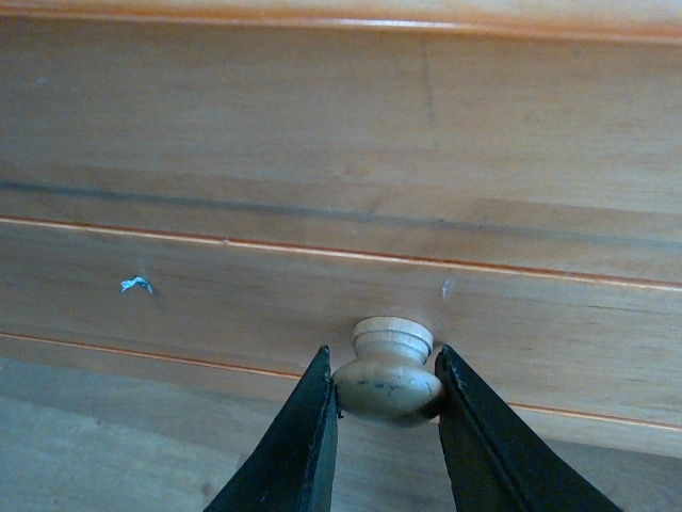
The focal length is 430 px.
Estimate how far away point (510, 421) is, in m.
0.071
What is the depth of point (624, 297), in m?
0.075
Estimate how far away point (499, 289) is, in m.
0.079
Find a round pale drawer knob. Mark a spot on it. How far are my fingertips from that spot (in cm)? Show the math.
Where the fingertips would meet: at (375, 356), depth: about 10.0 cm
Round pale drawer knob: at (389, 373), depth: about 8.2 cm
Ahead = object depth - fingertip depth = 8.2 - 10.0 = -1.8 cm
Right of the fingertips: about 0.1 cm
Down from the fingertips: about -0.1 cm
Distance = sqrt(ahead^2 + right^2 + down^2) = sqrt((-1.8)^2 + 0.1^2 + (-0.1)^2) = 1.8 cm
